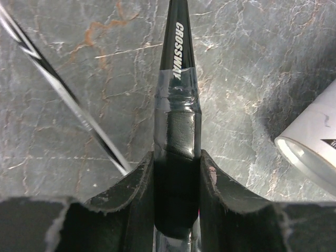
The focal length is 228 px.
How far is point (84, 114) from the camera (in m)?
0.157
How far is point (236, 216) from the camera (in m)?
0.044
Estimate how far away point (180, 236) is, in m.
0.120
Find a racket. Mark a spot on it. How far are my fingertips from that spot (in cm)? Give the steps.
Where the fingertips would meet: at (177, 155), depth ~ 14.9 cm
Racket: at (177, 131), depth ~ 11.5 cm
Ahead = object depth - fingertip depth = 11.5 - 14.9 = -3.4 cm
Right of the fingertips ~ 0.1 cm
Down from the fingertips ~ -1.6 cm
Total distance = sqrt(ahead**2 + right**2 + down**2) = sqrt((-3.4)**2 + 0.1**2 + (-1.6)**2) = 3.8 cm
